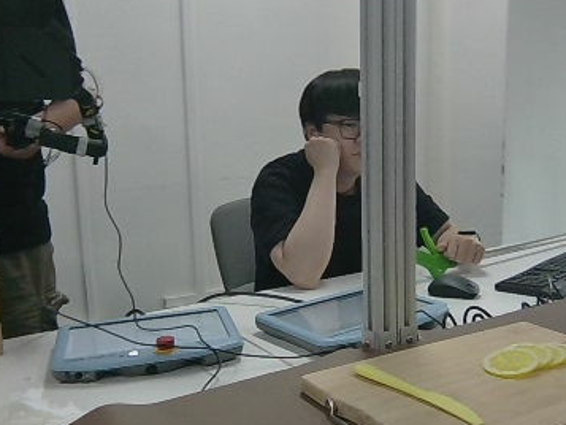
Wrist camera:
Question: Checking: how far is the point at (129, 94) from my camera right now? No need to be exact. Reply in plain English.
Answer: Looks like 2.7 m.

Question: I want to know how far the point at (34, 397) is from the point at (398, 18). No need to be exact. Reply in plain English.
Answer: They're about 0.7 m apart.

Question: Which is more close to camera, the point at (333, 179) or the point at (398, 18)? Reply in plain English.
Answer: The point at (398, 18) is closer to the camera.

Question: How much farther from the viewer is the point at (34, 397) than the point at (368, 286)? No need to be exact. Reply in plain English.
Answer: Around 0.2 m, I think.

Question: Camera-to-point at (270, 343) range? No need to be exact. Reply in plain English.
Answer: About 1.2 m from the camera.

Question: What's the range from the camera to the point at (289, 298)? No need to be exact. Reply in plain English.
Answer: 1.5 m from the camera.

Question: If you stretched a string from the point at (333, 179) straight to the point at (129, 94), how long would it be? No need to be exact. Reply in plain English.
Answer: It's about 1.3 m.

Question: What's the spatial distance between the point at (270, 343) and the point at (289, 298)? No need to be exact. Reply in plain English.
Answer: It's about 0.3 m.

